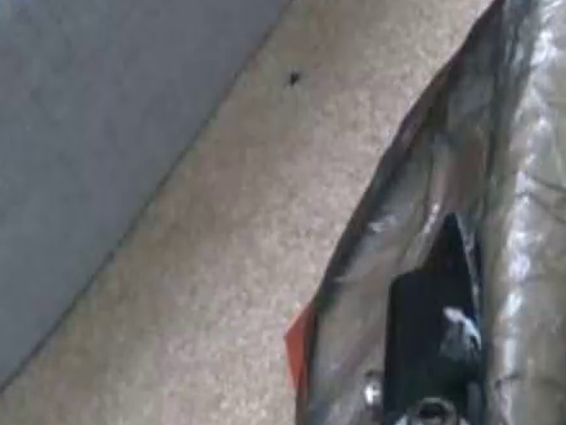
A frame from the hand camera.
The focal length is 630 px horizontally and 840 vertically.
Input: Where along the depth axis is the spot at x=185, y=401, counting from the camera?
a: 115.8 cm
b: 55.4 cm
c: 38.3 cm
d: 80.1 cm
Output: c
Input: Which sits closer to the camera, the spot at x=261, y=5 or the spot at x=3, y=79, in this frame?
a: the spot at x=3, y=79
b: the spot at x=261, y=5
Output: a
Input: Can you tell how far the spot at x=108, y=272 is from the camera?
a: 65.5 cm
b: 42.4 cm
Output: b
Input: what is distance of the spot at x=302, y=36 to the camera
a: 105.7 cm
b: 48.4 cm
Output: b
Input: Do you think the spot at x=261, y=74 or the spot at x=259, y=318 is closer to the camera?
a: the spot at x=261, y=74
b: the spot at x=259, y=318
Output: b
